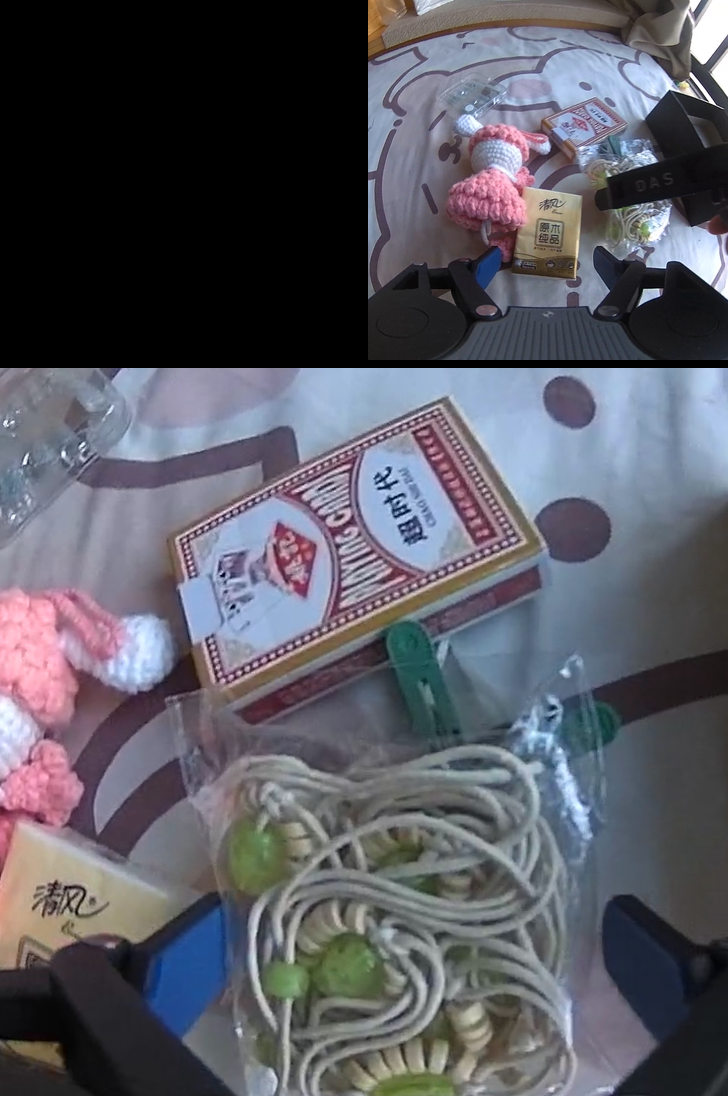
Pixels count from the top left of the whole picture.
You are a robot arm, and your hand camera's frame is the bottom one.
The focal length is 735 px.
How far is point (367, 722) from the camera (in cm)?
18.7
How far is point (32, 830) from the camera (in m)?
0.169
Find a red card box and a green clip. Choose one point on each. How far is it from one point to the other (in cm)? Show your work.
Red card box: at (355, 546), depth ≈ 17.5 cm
Green clip: at (424, 674), depth ≈ 16.5 cm
Offset in the image plane ≈ 3.6 cm
Depth offset = 17.5 - 16.5 = 1.0 cm
Total distance = √(offset in the image plane² + depth offset²) = √(3.6² + 1.0²) = 3.7 cm
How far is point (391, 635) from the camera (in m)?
0.165
